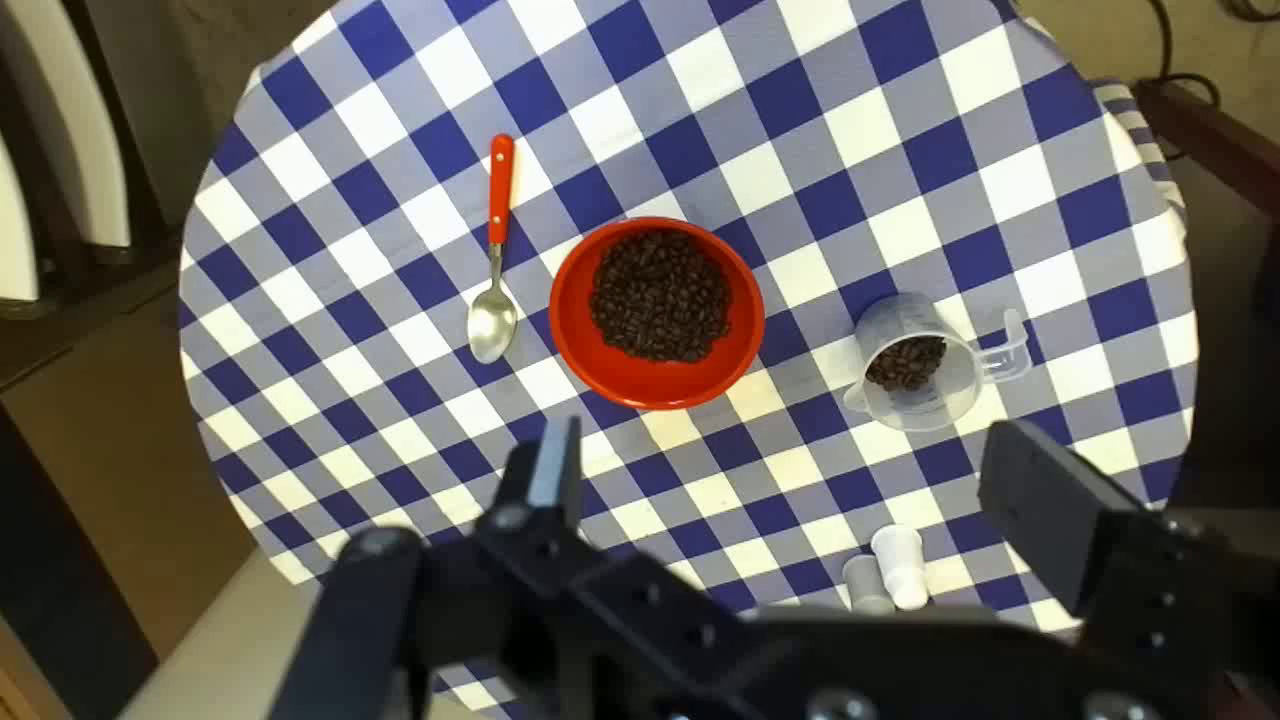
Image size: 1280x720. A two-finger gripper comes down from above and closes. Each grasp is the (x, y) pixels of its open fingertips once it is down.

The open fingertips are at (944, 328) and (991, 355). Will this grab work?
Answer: No

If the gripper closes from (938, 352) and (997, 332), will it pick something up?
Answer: Yes

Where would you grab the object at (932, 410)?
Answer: [[856, 373], [976, 328]]

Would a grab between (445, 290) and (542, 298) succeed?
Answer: No

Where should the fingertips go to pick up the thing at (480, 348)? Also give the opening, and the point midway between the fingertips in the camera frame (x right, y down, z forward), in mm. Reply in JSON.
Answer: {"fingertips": [[462, 325], [530, 324]], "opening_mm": 63, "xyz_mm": [-126, -32, 646]}

